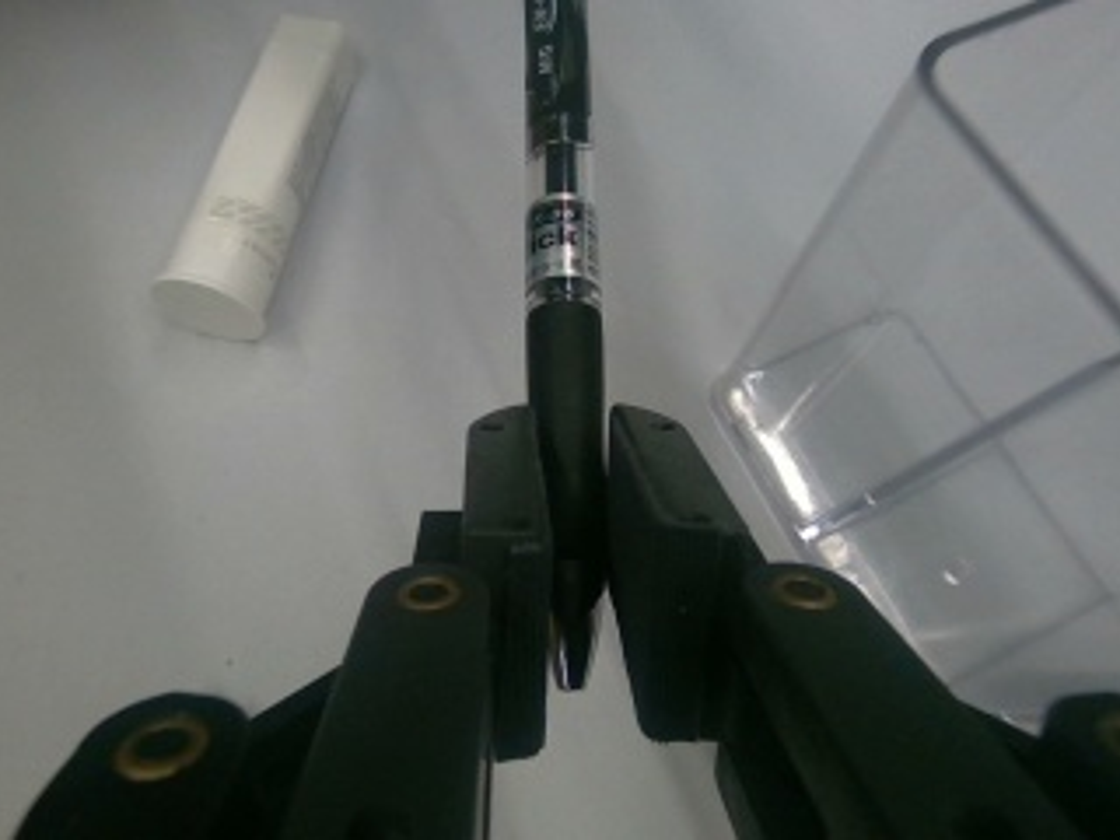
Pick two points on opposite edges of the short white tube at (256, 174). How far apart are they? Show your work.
Real span ~ 2.4 cm
Edge pixels: (215, 159), (311, 194)
Apparent span = sqrt((311 - 215)**2 + (194 - 159)**2) = 102 px
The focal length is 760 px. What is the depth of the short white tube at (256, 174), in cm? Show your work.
Distance = focal length * real span / apparent span = 760 * 2.4 / 102 = 17.9 cm
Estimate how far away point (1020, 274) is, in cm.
8.9
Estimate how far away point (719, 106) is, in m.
0.220
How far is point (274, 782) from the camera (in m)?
0.057
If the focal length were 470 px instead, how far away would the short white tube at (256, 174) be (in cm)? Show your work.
Distance = focal length * real span / apparent span = 470 * 2.4 / 102 = 11.1 cm
